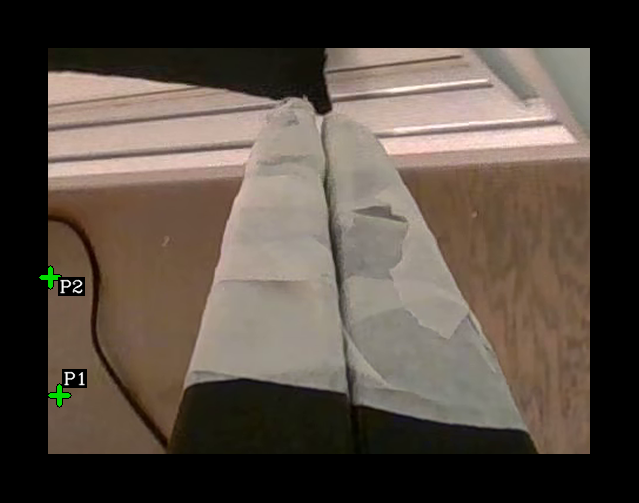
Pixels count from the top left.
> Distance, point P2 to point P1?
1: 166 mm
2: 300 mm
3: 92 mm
1
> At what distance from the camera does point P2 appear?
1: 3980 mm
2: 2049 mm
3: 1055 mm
3
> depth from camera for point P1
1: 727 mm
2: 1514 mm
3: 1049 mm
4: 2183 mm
3
